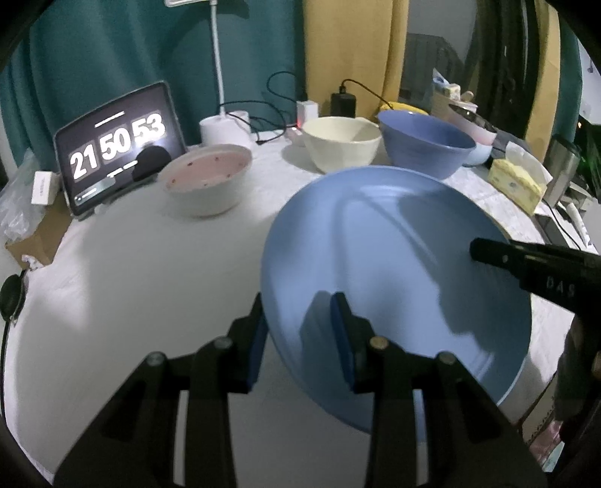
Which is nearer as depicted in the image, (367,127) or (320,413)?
(320,413)

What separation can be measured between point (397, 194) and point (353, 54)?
14.79 inches

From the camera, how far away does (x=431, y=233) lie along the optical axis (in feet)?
0.54

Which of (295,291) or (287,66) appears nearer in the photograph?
(295,291)

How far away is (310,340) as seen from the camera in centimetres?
10.6

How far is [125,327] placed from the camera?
0.16 metres

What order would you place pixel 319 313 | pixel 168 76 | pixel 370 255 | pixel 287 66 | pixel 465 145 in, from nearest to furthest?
1. pixel 319 313
2. pixel 370 255
3. pixel 465 145
4. pixel 168 76
5. pixel 287 66

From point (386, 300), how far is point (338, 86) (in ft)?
1.48

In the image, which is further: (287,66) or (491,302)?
(287,66)

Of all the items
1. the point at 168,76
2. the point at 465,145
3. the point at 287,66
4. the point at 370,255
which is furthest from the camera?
the point at 287,66

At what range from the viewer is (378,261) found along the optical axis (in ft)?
0.49

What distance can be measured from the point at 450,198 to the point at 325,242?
12.4 cm

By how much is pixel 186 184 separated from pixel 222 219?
0.269 ft

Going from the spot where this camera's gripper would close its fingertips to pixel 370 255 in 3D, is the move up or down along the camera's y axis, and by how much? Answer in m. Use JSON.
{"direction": "up", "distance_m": 0.025}

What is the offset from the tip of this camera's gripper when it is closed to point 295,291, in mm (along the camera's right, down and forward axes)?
(-2, -8, -8)

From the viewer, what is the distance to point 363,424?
2.56 inches

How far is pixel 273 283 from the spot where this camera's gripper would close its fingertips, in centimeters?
2.4

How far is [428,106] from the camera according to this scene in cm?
46.6

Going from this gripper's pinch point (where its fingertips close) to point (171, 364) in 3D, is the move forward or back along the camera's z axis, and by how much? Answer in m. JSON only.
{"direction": "back", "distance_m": 0.061}

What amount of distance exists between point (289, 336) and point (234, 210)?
0.21m

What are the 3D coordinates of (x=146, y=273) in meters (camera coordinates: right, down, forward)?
(-0.163, 0.034, 0.208)

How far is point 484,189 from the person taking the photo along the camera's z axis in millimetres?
307

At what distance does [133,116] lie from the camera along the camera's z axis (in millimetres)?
284

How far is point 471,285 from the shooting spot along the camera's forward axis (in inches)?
5.28

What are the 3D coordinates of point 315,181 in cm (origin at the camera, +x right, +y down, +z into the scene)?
(1.2, -4.3, 16.2)

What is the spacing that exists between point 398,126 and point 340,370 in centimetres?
38.8

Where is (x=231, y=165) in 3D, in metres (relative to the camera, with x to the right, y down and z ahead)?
(-0.093, -0.106, 0.300)
